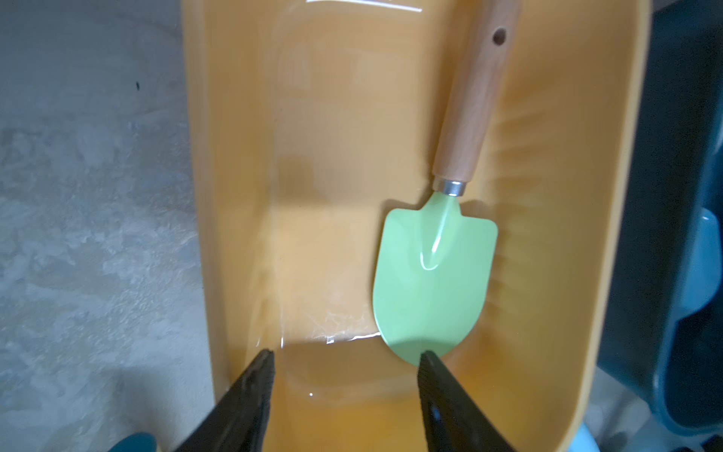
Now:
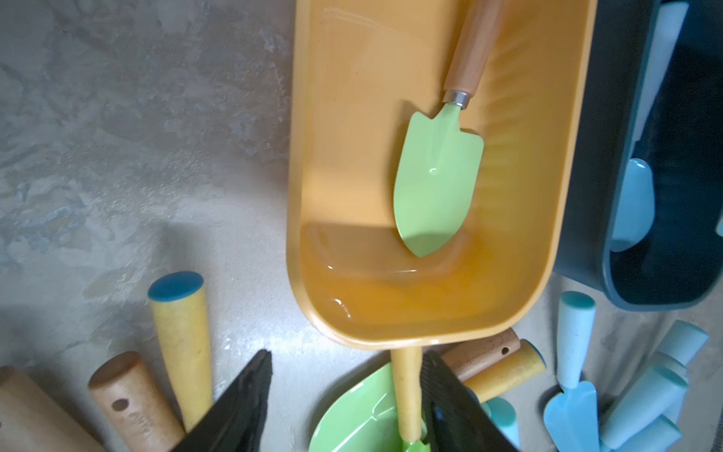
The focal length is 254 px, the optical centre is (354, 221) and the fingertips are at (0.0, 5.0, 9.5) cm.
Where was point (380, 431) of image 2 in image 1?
out of view
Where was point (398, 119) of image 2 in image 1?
[378, 216]
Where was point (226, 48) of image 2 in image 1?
[164, 169]
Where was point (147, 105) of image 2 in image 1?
[80, 250]
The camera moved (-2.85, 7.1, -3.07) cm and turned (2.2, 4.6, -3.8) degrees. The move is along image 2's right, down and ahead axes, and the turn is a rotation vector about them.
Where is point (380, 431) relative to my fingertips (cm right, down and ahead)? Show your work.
In image 1: out of view, so can't triangulate
Estimated depth ≈ 20.6 cm
Right of the camera ≈ 2.1 cm
Down from the camera ≈ 16.0 cm
From the fingertips = (right, down, depth) − fingertips = (2.1, 16.0, 20.6) − (0.0, 5.0, 9.5) = (2.1, 11.0, 11.1) cm
Between the fingers? no
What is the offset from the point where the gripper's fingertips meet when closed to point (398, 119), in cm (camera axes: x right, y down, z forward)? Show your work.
In image 1: (378, 216)
Lens distortion: small
Corrected for the turn = (378, 216) rotated by (-2.2, -4.6, 3.8) degrees = (358, 227)
Parallax in y = 227 − 119 = 108 px
Pixels from centre = 227 − 221 = 6 px
Depth = (focal length × move down − pixels from centre × move ahead) / parallax = (254 × 7.1 − 6 × (-3.07)) / 108 = (1803.4 − (-18.42)) / 108 = 1821.82 / 108 = 16.9 cm
Right of the camera ≈ 2.9 cm
Down from the camera ≈ -6.4 cm
From the fingertips = (right, down, depth) − fingertips = (2.9, -6.4, 16.9) − (0.0, 5.0, 9.5) = (2.9, -11.4, 7.4) cm
Between the fingers? no
